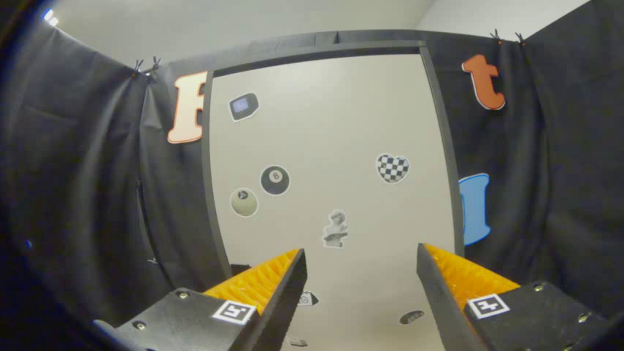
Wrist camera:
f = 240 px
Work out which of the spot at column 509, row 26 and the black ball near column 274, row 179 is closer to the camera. Pretty sure it's the black ball near column 274, row 179.
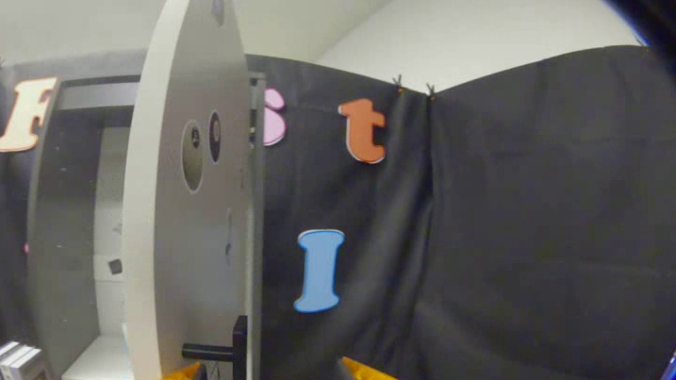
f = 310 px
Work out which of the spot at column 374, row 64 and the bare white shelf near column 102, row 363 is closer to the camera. Pretty sure it's the bare white shelf near column 102, row 363.
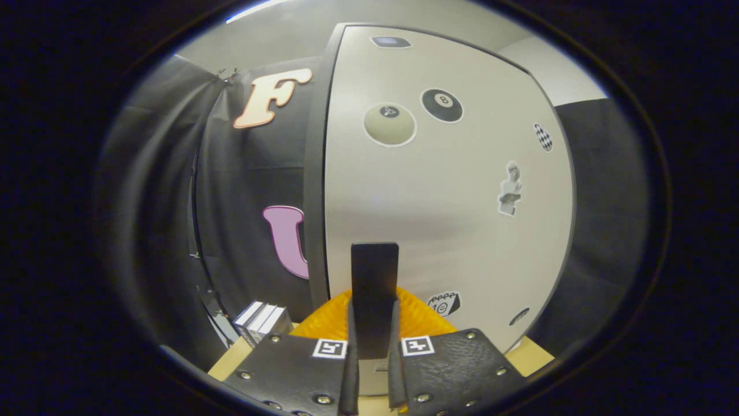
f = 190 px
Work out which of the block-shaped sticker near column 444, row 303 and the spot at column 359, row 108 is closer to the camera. Pretty sure it's the spot at column 359, row 108.
